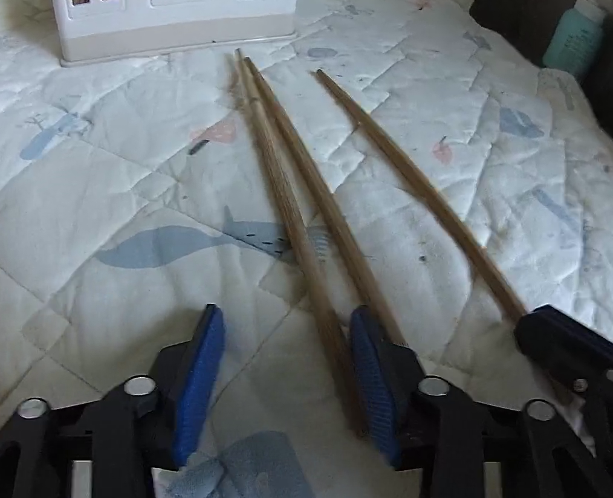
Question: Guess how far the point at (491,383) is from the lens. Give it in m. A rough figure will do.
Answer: 0.12

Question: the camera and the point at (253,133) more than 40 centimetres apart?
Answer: no

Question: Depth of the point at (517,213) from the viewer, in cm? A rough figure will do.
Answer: 18

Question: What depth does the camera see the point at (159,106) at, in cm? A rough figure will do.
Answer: 19

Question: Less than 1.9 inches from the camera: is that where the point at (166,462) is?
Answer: no

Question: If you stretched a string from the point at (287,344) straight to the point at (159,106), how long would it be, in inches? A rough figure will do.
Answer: 6

